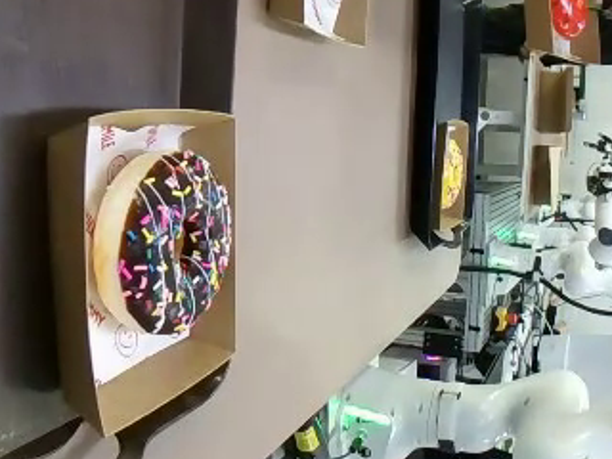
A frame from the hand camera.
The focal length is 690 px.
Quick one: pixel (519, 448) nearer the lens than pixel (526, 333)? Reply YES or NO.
YES

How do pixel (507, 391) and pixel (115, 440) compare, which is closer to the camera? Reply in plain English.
It's pixel (115, 440).

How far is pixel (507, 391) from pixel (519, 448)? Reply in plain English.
Just about 9.9 centimeters.

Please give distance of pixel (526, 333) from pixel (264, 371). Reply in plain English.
Around 257.8 centimeters.

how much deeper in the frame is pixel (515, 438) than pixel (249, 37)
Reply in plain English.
Just about 51.6 centimeters.

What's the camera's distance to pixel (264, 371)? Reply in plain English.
The depth is 53.8 centimeters.

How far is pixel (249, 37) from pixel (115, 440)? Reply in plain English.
Looks like 28.4 centimeters.

